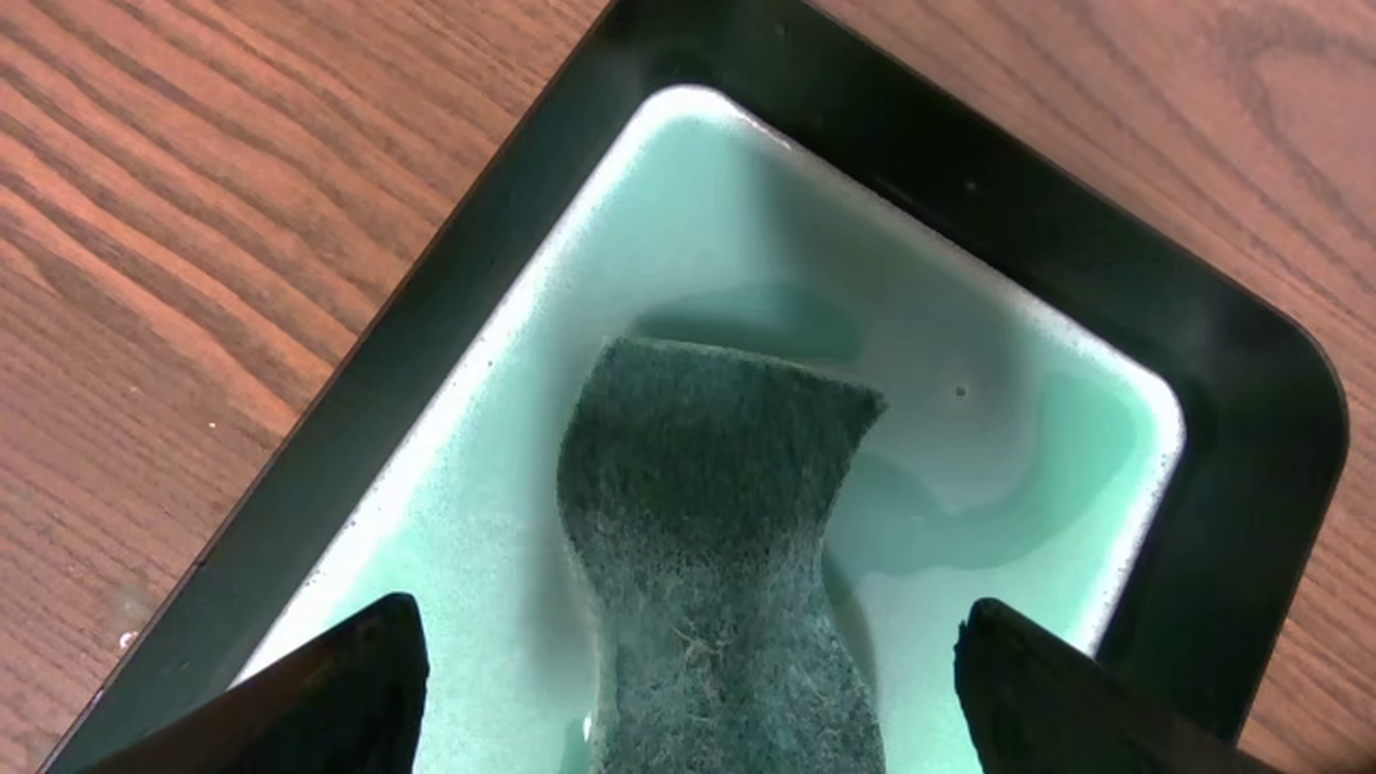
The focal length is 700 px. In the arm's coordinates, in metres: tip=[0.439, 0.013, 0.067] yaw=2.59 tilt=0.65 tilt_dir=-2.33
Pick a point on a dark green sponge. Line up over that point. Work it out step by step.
Dark green sponge: pixel (721, 540)
Going straight down, the gripper lands at: (656, 598)
Gap right in the picture: about 0.013 m
Gap up in the picture: about 0.011 m
Picture right, in the arm's axes = (cos(yaw), sin(yaw)) = (cos(2.59), sin(2.59)) = (-0.852, 0.524)
Picture up, in the arm's axes = (-sin(yaw), cos(yaw)) = (-0.524, -0.852)
Move = gap right * picture right + gap up * picture up = 0.013 * (-0.852, 0.524) + 0.011 * (-0.524, -0.852) = (-0.017, -0.003) m
New position = tip + move = (0.439, 0.013) + (-0.017, -0.003) = (0.422, 0.010) m
Distance to move = sqrt((-0.017)^2 + (-0.003)^2) = 0.017 m
Already lined up (within 0.02 m)? 0.017 < 0.02, so yes
